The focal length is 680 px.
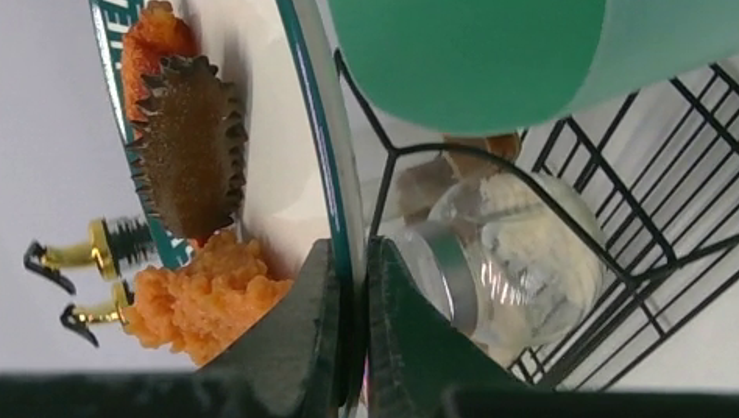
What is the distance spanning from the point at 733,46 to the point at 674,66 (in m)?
0.03

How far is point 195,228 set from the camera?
0.20 m

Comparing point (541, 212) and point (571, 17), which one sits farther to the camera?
point (541, 212)

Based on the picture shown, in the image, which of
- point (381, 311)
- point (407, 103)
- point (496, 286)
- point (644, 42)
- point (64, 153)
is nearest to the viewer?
point (381, 311)

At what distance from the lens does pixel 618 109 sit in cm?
53.9

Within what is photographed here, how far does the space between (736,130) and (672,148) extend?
0.06 m

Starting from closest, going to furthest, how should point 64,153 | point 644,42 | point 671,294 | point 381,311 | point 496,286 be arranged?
1. point 381,311
2. point 644,42
3. point 496,286
4. point 671,294
5. point 64,153

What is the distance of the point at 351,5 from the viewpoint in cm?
34.9

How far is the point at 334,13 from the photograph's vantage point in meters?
0.35

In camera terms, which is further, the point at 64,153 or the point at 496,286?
the point at 64,153

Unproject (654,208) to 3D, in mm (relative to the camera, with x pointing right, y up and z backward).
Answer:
(226, 1, -536)

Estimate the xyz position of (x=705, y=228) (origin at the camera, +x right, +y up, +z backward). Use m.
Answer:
(0.247, -0.014, -0.496)

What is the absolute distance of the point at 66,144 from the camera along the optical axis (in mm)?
635

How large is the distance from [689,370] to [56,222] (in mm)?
610

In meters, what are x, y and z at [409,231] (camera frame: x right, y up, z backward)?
(0.022, -0.012, -0.377)

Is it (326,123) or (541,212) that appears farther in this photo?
(541,212)

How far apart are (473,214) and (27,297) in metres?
0.58

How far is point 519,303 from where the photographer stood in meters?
0.37

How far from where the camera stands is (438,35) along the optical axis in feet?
1.09

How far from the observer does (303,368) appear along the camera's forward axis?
76 millimetres

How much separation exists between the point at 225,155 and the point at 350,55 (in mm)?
170

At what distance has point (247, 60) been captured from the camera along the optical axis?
0.567 feet

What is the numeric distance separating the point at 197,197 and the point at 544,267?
0.22 m
